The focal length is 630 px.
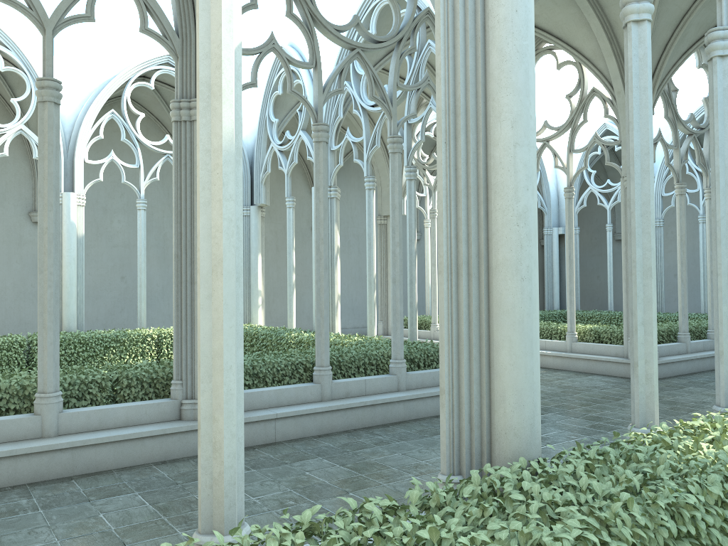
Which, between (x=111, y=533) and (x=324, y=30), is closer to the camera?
(x=111, y=533)

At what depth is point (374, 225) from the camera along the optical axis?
12556mm

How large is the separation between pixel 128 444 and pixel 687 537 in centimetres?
538

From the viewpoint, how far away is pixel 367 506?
105 inches

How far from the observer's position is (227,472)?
8.89 feet

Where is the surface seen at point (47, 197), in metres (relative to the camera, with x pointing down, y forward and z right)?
(-0.78, 6.51, -3.27)

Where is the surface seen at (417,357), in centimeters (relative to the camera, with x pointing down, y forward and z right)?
(131, 982, 84)

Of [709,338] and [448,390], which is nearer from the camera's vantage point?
[448,390]

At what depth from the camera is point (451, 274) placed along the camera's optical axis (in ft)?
11.6

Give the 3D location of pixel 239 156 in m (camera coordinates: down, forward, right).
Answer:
(-0.53, 2.85, -0.56)

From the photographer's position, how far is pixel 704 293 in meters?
20.0

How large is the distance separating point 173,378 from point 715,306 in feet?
19.3

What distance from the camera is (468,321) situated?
3.55 metres

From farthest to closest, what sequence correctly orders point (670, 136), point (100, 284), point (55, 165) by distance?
point (670, 136), point (100, 284), point (55, 165)

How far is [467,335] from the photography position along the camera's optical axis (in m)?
3.54

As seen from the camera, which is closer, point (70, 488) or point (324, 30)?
point (70, 488)

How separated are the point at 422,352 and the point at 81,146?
32.0ft

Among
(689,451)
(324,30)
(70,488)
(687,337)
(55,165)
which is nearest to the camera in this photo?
(689,451)

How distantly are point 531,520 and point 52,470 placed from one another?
17.2ft

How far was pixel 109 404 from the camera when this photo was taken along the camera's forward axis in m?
6.98

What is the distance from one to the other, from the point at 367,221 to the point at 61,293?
727cm

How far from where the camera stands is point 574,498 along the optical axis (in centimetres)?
280

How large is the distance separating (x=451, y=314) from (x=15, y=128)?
44.6 ft
